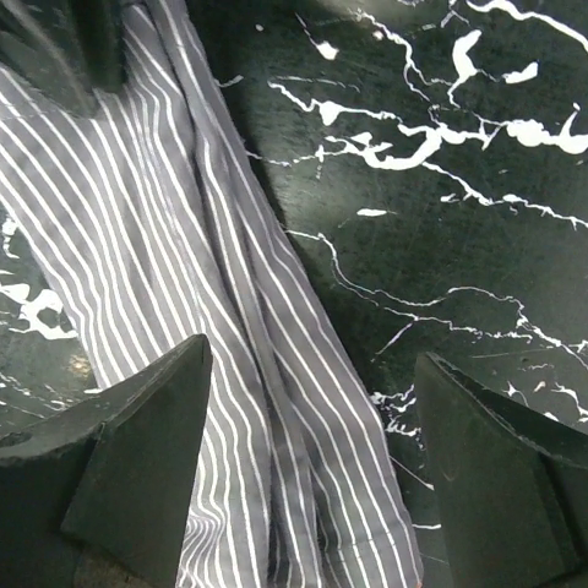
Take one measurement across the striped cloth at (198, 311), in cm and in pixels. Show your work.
True size ≈ 9.2 cm
Edge pixels: (92, 362), (299, 264)
Size in pixels = √((299 − 92)² + (362 − 264)²) = 229 px
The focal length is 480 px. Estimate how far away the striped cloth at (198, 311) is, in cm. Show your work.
Depth = focal length × true size ÷ size in pixels = 480 × 9.2 ÷ 229 = 19.3 cm
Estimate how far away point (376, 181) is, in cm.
17.7
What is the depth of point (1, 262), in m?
0.202
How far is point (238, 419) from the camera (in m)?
0.168
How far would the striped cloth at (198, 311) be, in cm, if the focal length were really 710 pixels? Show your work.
Depth = focal length × true size ÷ size in pixels = 710 × 9.2 ÷ 229 = 28.5 cm
